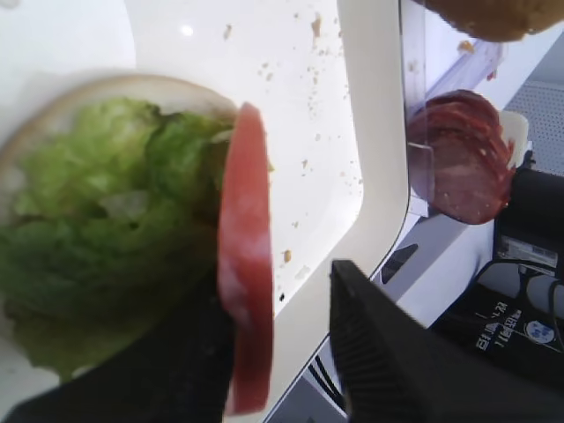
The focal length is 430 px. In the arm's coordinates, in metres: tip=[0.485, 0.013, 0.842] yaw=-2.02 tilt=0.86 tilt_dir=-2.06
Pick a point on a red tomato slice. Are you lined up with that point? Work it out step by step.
Red tomato slice: at (245, 255)
Spot straight below the gripper: (172, 232)
Gap right in the picture ≈ -0.021 m (measured parallel to the ground, though from here the point appears right of the landing spot)
Gap up in the picture ≈ 0.023 m (measured parallel to the ground, though from here the point appears below the landing spot)
Picture right, in the arm's axes = (cos(yaw), sin(yaw)) = (cos(-2.02), sin(-2.02)) = (-0.434, -0.901)
Picture up, in the arm's axes = (-sin(yaw), cos(yaw)) = (0.901, -0.434)
Move = gap right · picture right + gap up · picture up = -0.021 · (-0.434, -0.901) + 0.023 · (0.901, -0.434) = (0.030, 0.009) m
Target = tip + move = (0.485, 0.013) + (0.030, 0.009) = (0.515, 0.022) m
Length of the move = √(0.030² + 0.009²) = 0.031 m
Lined up (within 0.02 m)? 0.031 ≥ 0.02, so no
